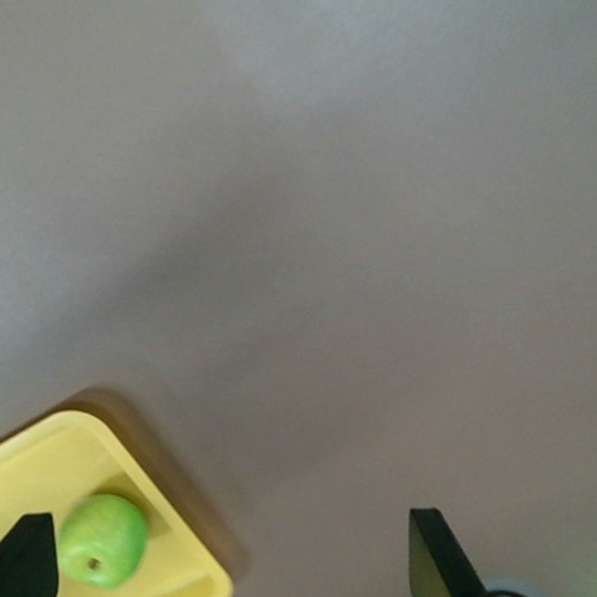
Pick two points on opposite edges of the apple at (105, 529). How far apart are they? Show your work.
Physical span ~ 8.1 cm
Endpoints: (88, 584), (117, 495)
Apparent span = sqrt((117 - 88)**2 + (584 - 495)**2) = 94 px
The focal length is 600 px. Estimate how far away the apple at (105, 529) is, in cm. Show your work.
Distance from the camera = focal length * physical span / apparent span = 600 * 8.1 / 94 = 51.7 cm
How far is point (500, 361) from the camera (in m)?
0.531
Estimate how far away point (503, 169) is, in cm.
47.1
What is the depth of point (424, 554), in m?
0.134
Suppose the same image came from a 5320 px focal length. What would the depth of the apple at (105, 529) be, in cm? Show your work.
Distance from the camera = focal length * physical span / apparent span = 5320 * 8.1 / 94 = 458.4 cm
